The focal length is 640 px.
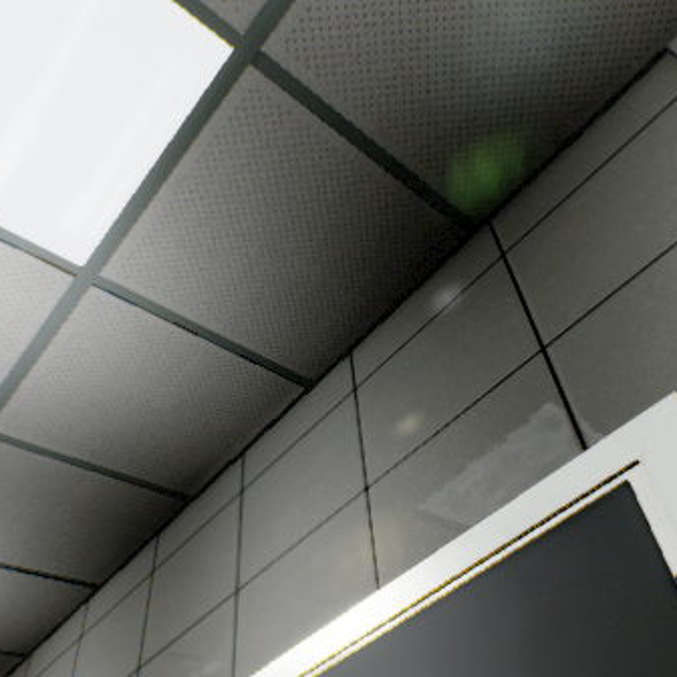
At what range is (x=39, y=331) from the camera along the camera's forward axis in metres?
2.62

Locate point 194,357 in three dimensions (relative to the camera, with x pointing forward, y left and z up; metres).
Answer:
(2.73, 0.57, -0.09)

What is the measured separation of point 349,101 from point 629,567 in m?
1.56

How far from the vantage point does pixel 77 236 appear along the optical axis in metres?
2.34

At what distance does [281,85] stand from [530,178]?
2.98ft

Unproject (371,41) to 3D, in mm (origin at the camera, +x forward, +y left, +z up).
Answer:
(1947, -112, 868)

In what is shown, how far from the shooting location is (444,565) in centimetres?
175

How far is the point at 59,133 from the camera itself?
6.91 ft

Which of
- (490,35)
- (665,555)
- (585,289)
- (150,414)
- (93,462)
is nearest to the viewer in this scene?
(665,555)

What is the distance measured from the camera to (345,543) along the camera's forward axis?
2.21 metres

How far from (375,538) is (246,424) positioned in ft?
3.64

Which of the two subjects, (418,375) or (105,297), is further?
(105,297)

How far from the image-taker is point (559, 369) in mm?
1764

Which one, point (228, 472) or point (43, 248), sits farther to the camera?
point (228, 472)

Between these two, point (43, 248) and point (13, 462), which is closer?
point (43, 248)

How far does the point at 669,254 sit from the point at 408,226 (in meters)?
0.98

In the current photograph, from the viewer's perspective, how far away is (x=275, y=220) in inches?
91.7

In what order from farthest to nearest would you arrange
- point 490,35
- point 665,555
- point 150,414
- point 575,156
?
point 150,414 > point 575,156 > point 490,35 > point 665,555

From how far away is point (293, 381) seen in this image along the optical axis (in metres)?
2.86

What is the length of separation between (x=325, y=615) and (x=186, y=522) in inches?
56.4

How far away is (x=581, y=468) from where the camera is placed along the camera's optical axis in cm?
152

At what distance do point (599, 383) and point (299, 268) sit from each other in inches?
48.8

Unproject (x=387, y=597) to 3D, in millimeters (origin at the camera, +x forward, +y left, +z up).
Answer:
(1878, -155, -774)
